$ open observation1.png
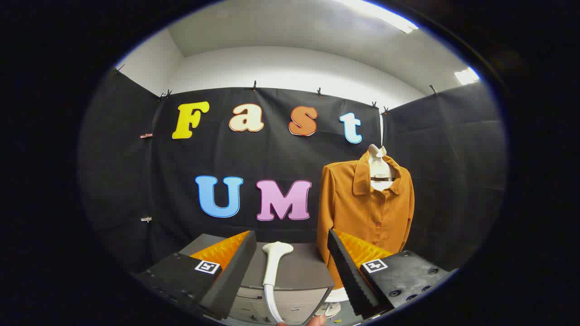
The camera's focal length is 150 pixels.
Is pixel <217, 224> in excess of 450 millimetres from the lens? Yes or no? Yes
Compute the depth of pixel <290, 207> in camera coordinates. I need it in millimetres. Approx. 952 millimetres
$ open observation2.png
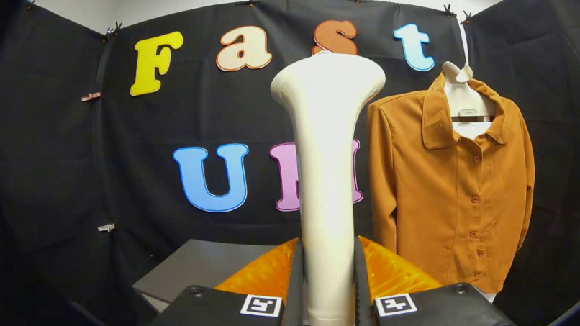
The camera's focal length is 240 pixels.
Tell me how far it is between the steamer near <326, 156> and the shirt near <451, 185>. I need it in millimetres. Approx. 368 millimetres
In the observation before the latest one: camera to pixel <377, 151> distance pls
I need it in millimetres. Approx. 475 millimetres
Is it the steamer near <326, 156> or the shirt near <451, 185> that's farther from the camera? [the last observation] The shirt
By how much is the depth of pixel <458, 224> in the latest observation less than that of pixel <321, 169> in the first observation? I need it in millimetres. 647 millimetres
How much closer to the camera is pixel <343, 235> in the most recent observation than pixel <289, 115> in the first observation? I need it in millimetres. 853 millimetres
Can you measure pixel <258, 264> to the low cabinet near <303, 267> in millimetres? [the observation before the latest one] Approx. 159 millimetres
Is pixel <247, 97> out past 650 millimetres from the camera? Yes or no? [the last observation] Yes
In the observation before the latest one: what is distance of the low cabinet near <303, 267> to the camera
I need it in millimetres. Approx. 397 millimetres
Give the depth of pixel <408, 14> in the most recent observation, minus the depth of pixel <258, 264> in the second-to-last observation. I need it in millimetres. 434 millimetres
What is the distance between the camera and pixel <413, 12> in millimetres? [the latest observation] Approx. 841 millimetres
